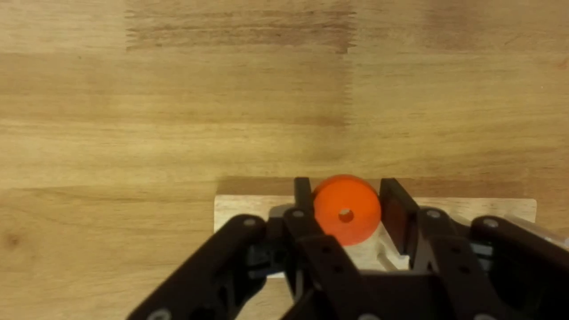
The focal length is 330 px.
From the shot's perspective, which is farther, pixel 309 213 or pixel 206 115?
pixel 206 115

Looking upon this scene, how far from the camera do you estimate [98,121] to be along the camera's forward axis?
19.1 cm

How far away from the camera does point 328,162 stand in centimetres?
21.0

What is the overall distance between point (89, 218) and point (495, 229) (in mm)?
210

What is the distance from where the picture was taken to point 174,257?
0.207 meters

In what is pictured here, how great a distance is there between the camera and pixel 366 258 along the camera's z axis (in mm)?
217

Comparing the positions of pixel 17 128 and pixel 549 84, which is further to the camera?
pixel 549 84

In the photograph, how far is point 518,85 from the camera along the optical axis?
0.219 metres

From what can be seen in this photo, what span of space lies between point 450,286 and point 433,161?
0.505ft

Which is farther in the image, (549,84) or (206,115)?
(549,84)

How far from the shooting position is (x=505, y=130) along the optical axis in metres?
0.222

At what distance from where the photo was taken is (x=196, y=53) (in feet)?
0.629

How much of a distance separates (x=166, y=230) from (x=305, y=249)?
13.5cm

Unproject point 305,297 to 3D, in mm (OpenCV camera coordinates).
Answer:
(5, 36, 88)

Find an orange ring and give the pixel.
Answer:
(347,195)

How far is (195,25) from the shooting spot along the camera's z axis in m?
0.189

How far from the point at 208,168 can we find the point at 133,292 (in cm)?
9.3

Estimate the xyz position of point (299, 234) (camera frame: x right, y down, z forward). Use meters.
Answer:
(0.005, 0.025, 0.111)
